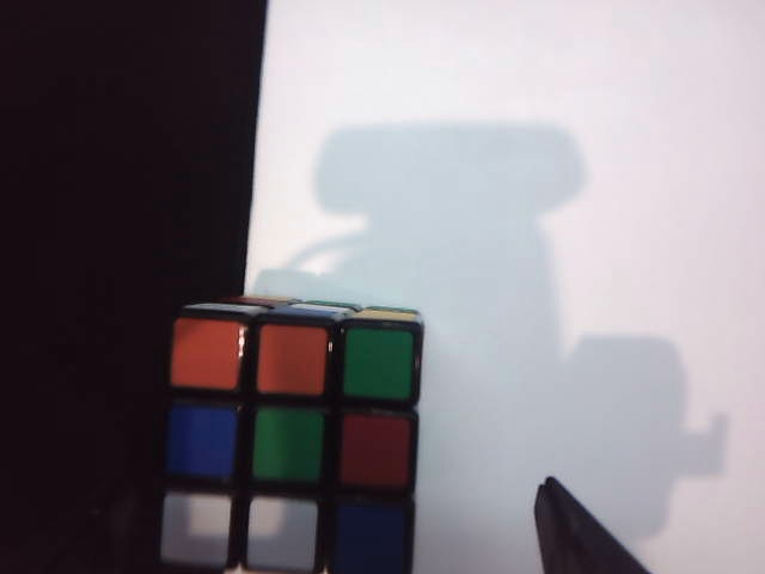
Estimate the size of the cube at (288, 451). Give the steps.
Physical size: about 1.6 cm
Edges: (286, 481), (291, 408)
Size in pixels = sqrt((291 - 286)^2 + (481 - 408)^2) = 73 px
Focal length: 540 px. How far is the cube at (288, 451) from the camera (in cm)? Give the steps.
Depth = focal length * physical size / size in pixels = 540 * 1.6 / 73 = 11.8 cm
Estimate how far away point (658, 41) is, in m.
0.172
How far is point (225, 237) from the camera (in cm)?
17.4
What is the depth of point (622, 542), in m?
0.173
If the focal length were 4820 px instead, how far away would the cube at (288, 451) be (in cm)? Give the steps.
Depth = focal length * physical size / size in pixels = 4820 * 1.6 / 73 = 105.6 cm
